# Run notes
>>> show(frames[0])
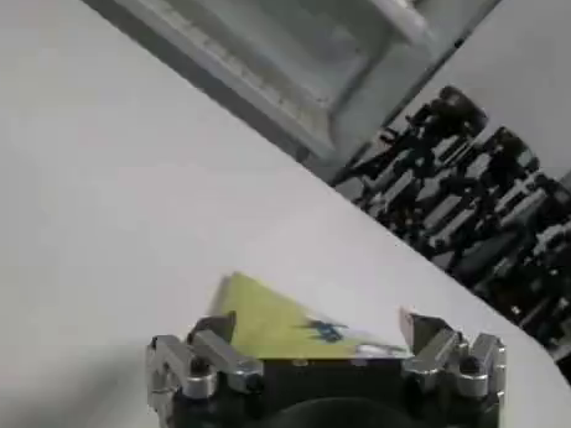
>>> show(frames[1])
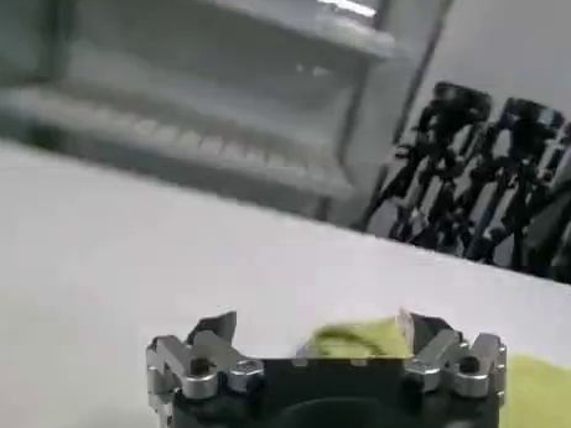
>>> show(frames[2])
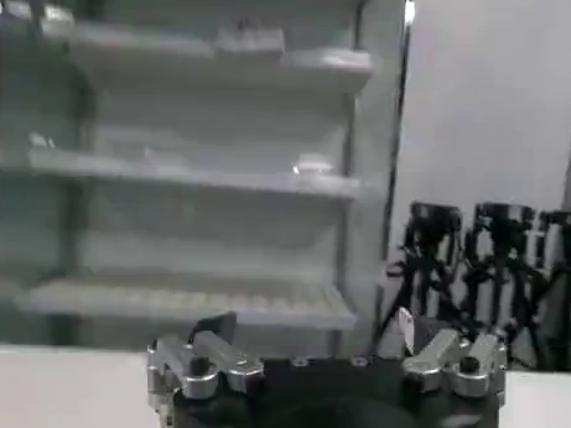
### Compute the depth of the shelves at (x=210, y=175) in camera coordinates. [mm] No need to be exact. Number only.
1091

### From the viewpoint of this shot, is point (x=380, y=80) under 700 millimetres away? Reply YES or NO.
NO.

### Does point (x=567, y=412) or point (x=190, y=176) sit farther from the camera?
point (x=190, y=176)

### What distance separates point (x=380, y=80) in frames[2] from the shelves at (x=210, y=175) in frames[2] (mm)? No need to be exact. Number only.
547

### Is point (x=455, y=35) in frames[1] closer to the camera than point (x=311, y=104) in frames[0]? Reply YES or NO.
NO.

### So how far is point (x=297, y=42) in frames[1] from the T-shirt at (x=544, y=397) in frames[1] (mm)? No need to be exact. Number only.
1199

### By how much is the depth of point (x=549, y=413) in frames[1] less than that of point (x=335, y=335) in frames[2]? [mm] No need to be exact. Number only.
1092

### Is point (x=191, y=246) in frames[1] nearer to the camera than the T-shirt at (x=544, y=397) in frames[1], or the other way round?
T-shirt at (x=544, y=397) in frames[1]

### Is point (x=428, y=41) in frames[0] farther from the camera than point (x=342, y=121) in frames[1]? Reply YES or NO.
NO.

